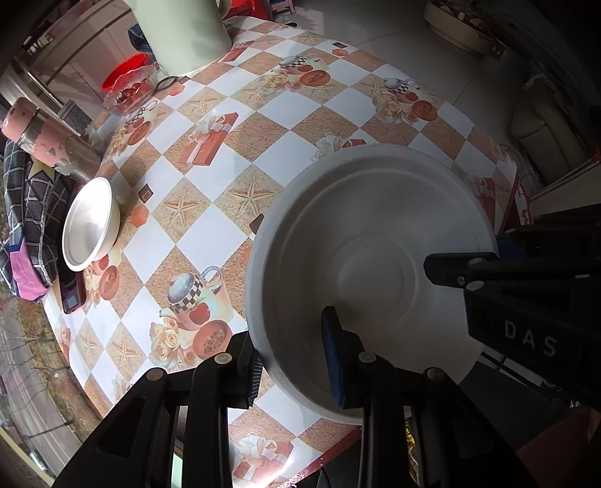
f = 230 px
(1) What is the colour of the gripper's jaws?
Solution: The gripper's jaws are black.
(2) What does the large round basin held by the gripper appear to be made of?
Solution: Plastic, by its appearance
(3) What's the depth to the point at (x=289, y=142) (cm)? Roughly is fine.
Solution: About 26 cm.
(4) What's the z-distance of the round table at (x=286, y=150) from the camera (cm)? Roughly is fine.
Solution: About 26 cm.
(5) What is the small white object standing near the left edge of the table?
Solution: It is a bowl.
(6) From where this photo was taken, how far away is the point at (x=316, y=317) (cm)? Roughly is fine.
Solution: About 13 cm.
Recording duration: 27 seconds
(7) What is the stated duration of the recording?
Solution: The stated duration of the recording is 27 seconds.
